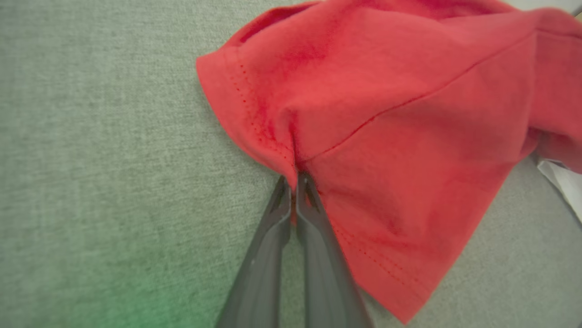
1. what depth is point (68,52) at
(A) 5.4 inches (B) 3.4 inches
(B)
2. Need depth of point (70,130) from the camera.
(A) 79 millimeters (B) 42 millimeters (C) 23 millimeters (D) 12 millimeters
(A)
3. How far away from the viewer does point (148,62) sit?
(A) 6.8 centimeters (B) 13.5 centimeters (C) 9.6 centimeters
(C)
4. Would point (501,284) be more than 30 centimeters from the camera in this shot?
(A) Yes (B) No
(B)
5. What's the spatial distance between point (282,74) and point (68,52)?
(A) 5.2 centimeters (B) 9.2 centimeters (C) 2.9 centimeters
(B)
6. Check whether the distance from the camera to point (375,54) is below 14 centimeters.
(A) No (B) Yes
(B)
